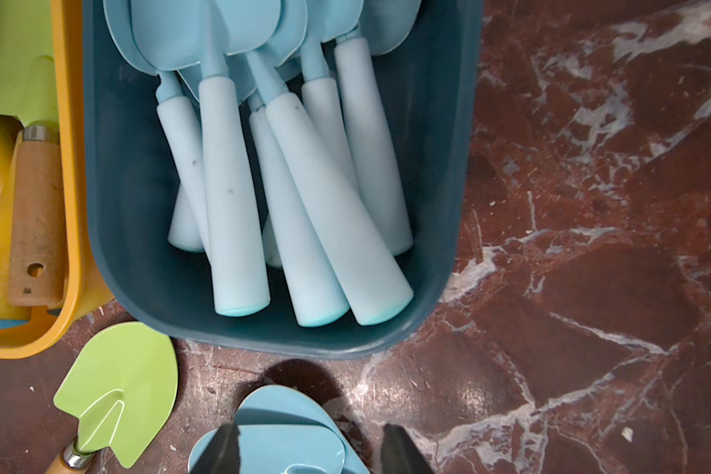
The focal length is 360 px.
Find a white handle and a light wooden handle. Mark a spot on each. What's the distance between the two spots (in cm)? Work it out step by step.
White handle: pixel (367, 129), depth ~ 17.6 cm
Light wooden handle: pixel (37, 274), depth ~ 18.3 cm
Gap across the image ~ 18.0 cm
Depth gap = 18.3 - 17.6 = 0.7 cm
Total distance = sqrt(gap across the image**2 + depth gap**2) = sqrt(18.0**2 + 0.7**2) = 18.0 cm
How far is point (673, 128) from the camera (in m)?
0.178
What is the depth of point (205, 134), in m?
0.172
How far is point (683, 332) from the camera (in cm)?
18.7
